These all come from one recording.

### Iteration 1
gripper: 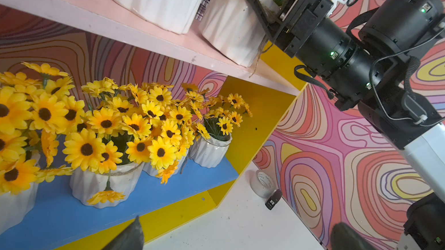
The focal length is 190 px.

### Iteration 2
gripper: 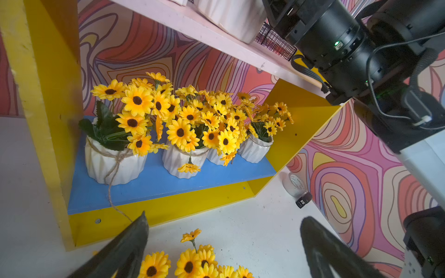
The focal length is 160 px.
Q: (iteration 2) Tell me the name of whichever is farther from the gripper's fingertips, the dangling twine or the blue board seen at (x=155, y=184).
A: The blue board.
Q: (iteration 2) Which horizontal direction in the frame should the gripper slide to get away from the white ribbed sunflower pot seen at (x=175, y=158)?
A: Right.
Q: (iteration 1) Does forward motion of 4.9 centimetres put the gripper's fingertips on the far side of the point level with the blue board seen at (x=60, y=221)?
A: No.
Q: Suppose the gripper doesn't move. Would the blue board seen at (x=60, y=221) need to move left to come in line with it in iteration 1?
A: No.
